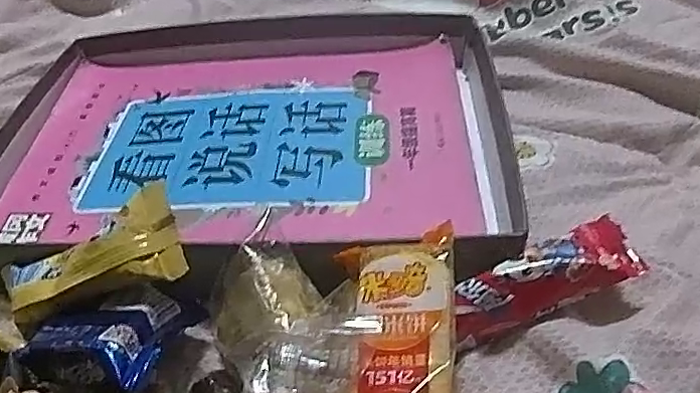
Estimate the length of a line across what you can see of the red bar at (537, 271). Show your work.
Actual size ~ 2.7 cm
Edges: (527, 248), (555, 310)
Size in pixels = sqrt((555 - 527)**2 + (310 - 248)**2) = 68 px
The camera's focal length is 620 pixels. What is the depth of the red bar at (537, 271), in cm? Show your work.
Depth = focal length * actual size / size in pixels = 620 * 2.7 / 68 = 24.6 cm
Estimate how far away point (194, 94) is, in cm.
39.9
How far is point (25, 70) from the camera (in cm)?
42.9
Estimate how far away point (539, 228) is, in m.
0.293
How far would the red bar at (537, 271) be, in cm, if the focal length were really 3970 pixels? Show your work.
Depth = focal length * actual size / size in pixels = 3970 * 2.7 / 68 = 157.6 cm
